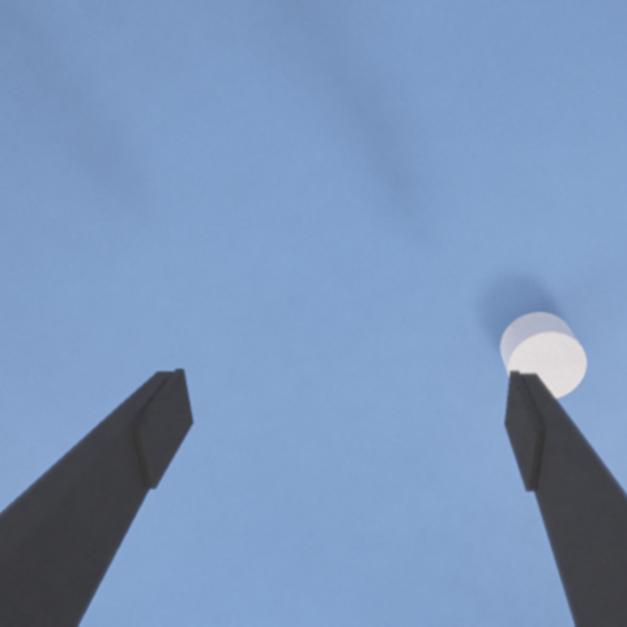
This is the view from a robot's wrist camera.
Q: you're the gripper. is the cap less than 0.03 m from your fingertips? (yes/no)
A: no
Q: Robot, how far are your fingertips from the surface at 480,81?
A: 0.085 m from the fingertips.
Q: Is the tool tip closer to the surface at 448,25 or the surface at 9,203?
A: Closest is the surface at 448,25.
